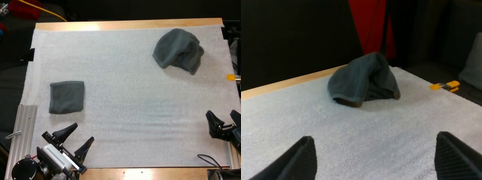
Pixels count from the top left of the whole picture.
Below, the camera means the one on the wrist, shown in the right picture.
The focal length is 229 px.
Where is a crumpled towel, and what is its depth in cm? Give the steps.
Location: (363, 80)
Opposite edges: (328, 93), (392, 73)
Span in pixels = √((392 - 328)² + (93 - 73)²) = 67 px
Actual span ≈ 21.0 cm
Depth = focal length · actual span / span in pixels = 229 · 21.0 / 67 = 71.8 cm
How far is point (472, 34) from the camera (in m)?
1.30
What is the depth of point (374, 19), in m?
1.39
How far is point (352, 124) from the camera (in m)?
0.59
